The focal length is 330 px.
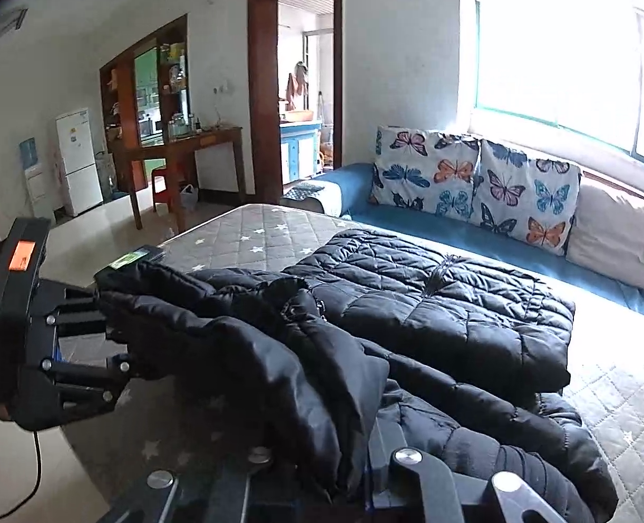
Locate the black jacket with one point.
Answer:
[435, 312]

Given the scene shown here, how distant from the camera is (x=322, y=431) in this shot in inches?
2.97

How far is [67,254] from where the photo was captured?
7.304 feet

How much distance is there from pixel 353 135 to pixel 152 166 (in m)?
2.362

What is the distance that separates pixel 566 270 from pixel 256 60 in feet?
7.609

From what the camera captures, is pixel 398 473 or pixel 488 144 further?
pixel 488 144

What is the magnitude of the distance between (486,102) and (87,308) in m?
2.508

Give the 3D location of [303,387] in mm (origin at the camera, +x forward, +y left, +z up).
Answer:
(86, 5, -35)

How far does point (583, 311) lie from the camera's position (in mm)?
415

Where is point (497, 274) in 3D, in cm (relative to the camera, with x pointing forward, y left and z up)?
(41.7, -25.2, -1.2)

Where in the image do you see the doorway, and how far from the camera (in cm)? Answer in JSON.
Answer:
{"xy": [301, 80], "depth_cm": 331.6}

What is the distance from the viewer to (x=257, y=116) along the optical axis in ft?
7.381

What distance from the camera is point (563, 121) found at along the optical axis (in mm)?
1655

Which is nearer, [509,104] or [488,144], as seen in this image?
[488,144]

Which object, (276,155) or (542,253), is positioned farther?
(276,155)

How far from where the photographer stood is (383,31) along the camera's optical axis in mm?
1518

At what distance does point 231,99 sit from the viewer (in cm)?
224.7

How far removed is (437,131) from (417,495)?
5.634 ft

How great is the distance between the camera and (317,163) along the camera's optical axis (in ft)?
11.675
